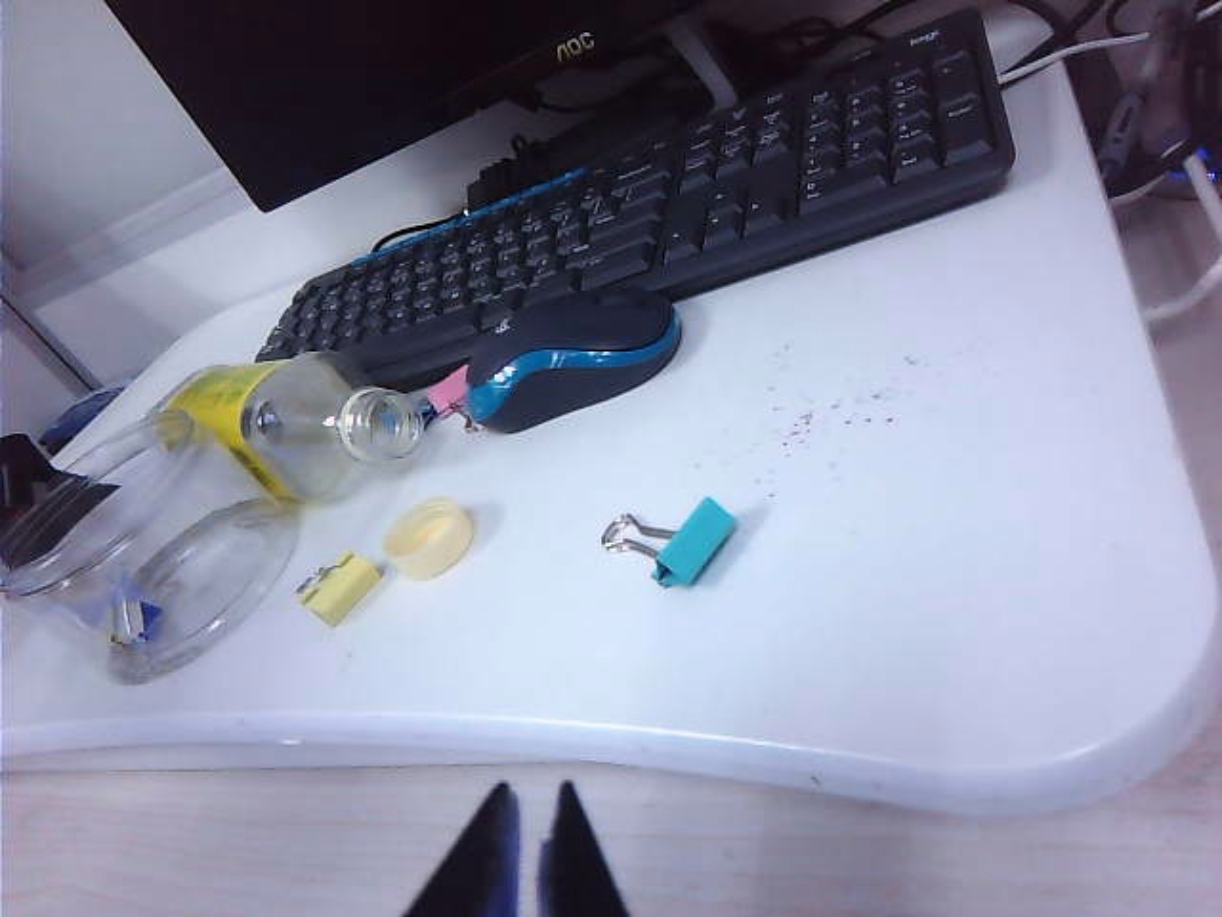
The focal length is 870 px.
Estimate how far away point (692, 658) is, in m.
0.229
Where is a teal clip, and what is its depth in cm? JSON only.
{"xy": [680, 562], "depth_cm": 24.3}
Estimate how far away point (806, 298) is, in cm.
34.0
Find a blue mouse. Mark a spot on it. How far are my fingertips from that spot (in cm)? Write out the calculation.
Where the fingertips would meet: at (541, 793), depth ~ 9.6 cm
Blue mouse: at (569, 352), depth ~ 34.2 cm
Ahead = object depth - fingertip depth = 34.2 - 9.6 = 24.6 cm
Right of the fingertips ~ -1.2 cm
Down from the fingertips ~ -7.8 cm
Distance = sqrt(ahead**2 + right**2 + down**2) = sqrt(24.6**2 + (-1.2)**2 + (-7.8)**2) = 25.8 cm
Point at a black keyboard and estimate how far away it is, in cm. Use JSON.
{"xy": [881, 142], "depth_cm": 36.0}
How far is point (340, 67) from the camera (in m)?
0.511
